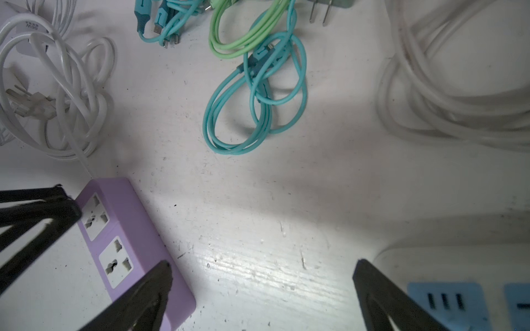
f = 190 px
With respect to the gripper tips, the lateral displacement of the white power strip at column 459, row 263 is 10.9 cm right.
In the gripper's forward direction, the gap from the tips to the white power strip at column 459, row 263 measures 0.5 cm.
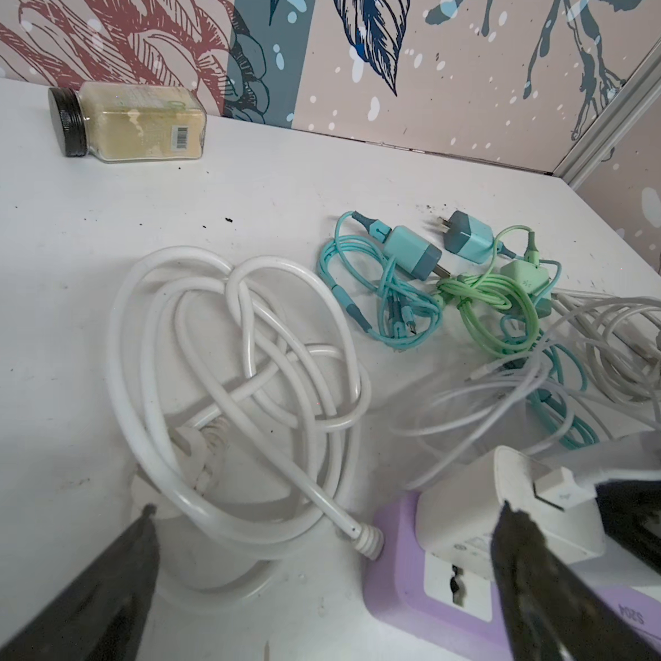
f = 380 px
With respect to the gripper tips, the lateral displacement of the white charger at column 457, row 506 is 5.7 cm right.
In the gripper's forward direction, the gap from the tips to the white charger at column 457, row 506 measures 4.4 cm.
